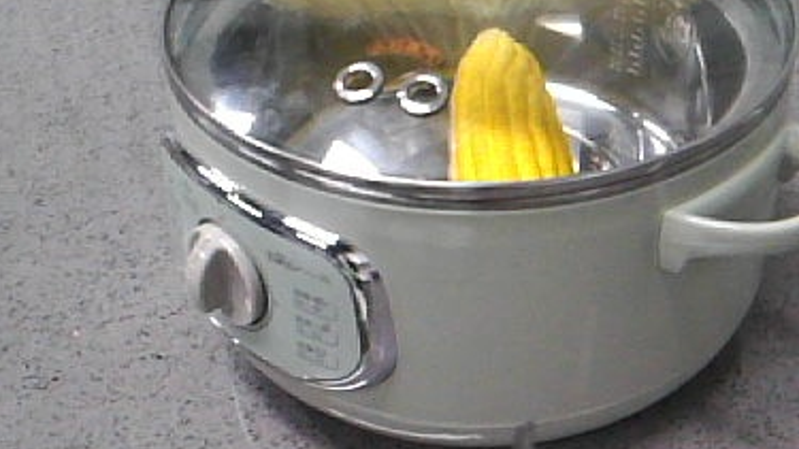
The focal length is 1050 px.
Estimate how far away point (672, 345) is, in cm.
38.0
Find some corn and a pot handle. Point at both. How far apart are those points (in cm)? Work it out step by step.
Corn: at (506, 124), depth ≈ 38.6 cm
Pot handle: at (691, 235), depth ≈ 33.5 cm
Offset in the image plane ≈ 7.2 cm
Depth offset = 38.6 − 33.5 = 5.1 cm
Distance = √(offset in the image plane² + depth offset²) = √(7.2² + 5.1²) = 8.8 cm
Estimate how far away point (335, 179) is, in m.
0.32
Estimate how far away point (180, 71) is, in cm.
37.4
